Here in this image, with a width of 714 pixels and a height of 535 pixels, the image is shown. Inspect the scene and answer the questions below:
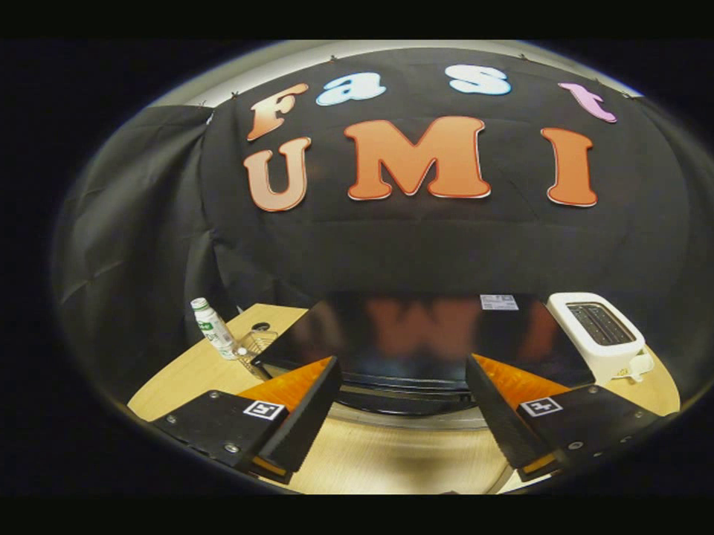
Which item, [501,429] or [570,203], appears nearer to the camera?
[501,429]

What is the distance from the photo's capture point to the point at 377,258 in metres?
0.739

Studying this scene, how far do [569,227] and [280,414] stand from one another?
74.1cm

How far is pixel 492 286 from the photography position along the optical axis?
24.42 inches

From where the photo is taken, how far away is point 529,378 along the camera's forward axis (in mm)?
90

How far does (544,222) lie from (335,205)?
60.6 cm

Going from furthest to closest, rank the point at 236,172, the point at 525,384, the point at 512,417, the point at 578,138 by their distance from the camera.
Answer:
the point at 236,172 > the point at 578,138 > the point at 525,384 > the point at 512,417

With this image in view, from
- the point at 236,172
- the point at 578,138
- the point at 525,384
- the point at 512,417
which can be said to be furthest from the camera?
the point at 236,172

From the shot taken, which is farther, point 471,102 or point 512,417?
point 471,102

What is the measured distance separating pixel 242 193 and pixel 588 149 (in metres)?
1.196

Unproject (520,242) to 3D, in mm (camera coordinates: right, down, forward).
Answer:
(433, -83, 543)

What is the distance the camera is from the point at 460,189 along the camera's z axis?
565 mm

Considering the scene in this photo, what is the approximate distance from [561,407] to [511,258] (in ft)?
2.069

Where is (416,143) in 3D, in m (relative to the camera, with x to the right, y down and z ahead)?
(0.141, -0.390, 0.566)

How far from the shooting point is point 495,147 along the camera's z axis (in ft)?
1.590

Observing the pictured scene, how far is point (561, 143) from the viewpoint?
1.288 ft

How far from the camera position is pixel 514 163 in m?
0.480

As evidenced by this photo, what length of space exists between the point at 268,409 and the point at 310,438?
2.8 centimetres

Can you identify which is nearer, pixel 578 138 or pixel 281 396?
pixel 281 396

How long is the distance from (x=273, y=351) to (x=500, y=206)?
0.621 metres

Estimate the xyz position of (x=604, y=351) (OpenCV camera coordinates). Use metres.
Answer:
(0.293, 0.118, 0.160)

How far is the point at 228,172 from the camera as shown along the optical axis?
860 millimetres

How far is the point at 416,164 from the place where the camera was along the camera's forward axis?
588mm
